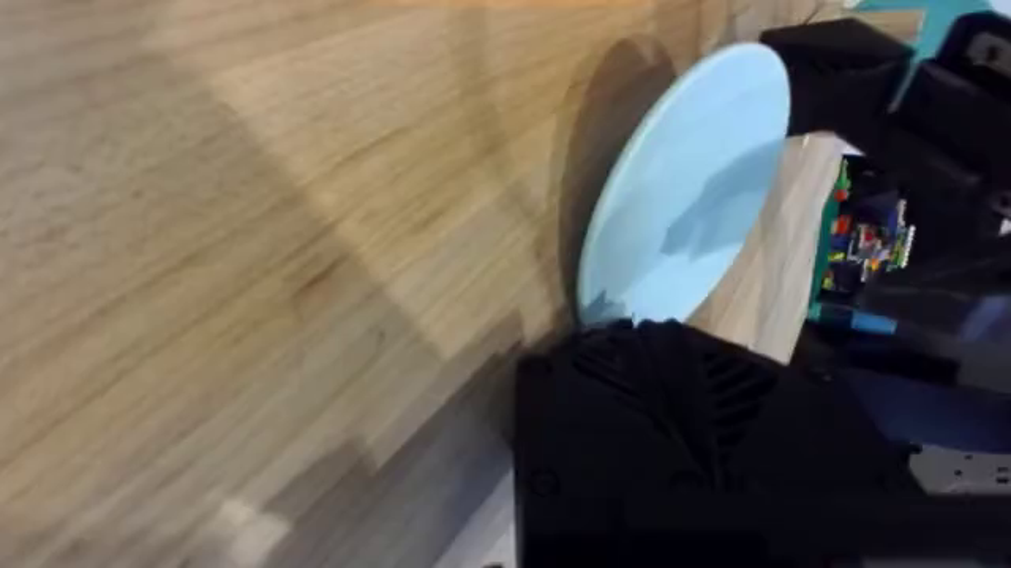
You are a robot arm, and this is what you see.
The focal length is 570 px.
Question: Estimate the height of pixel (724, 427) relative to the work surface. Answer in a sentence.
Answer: Measured up from the work surface, pixel (724, 427) is at 6.2 cm.

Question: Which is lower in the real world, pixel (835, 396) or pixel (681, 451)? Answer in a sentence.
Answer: The one that's lower is pixel (681, 451).

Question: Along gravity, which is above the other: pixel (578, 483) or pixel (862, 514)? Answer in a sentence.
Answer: The one that's higher is pixel (862, 514).

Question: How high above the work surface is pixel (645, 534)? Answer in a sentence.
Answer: Relative to the work surface, the height of pixel (645, 534) is 6.1 cm.

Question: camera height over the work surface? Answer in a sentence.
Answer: The lens's height over the work surface is 8.3 cm.

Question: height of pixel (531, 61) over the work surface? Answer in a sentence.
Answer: Pixel (531, 61) is 0.0 cm above the work surface.

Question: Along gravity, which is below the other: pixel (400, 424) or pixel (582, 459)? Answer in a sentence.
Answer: The one that's lower is pixel (400, 424).

